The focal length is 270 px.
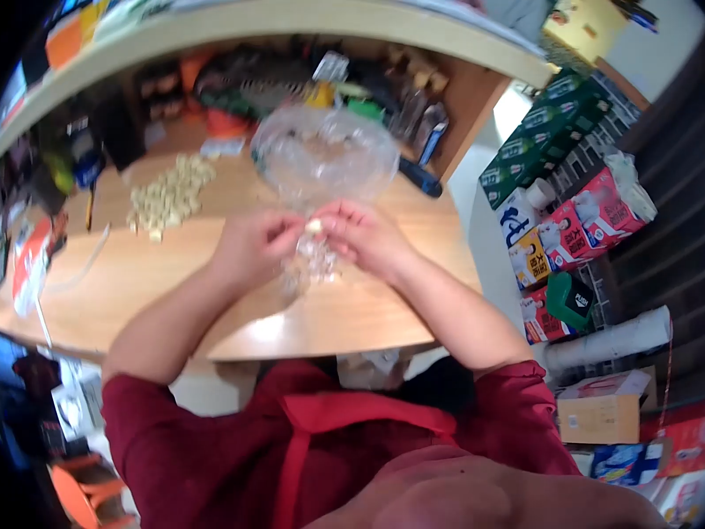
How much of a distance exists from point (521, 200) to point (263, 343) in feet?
4.877

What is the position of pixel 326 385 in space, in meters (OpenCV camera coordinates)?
(-0.054, 0.234, 0.486)

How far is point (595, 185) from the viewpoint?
2.544ft

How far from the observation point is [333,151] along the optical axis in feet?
1.457

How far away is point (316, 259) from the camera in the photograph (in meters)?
0.364

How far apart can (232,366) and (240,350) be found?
0.726m

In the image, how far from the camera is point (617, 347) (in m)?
0.720

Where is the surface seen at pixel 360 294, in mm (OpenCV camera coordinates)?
(10, 40, 354)

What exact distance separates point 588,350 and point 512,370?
111.1 centimetres

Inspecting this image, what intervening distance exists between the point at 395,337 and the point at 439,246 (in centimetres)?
16.4

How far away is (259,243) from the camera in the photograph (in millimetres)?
253

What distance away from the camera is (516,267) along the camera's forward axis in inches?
52.00

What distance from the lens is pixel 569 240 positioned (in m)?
0.947

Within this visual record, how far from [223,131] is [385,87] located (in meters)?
0.308

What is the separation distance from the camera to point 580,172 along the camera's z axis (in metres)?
0.995

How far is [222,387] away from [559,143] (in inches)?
76.14

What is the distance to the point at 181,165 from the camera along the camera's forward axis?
383mm

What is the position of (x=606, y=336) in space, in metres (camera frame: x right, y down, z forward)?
(1.143, 0.325, 0.784)
